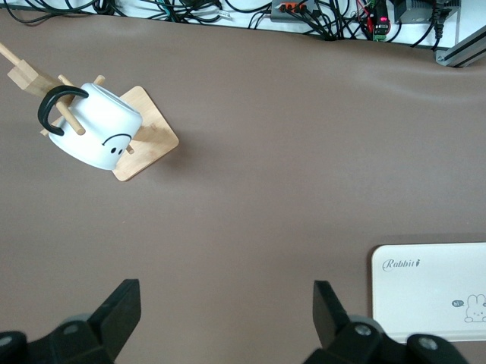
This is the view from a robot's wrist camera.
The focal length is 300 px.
<question>what's the forward distance to the cup near x=110, y=121 from the fingertips along the tool axis
(A) 9.1 cm (B) 14.1 cm (C) 21.7 cm (D) 5.9 cm</question>
<answer>C</answer>
<question>What's the lateral misalignment of the cup near x=110, y=121 relative to the jaws?
(A) right: 16.0 cm (B) left: 16.0 cm</question>
<answer>B</answer>
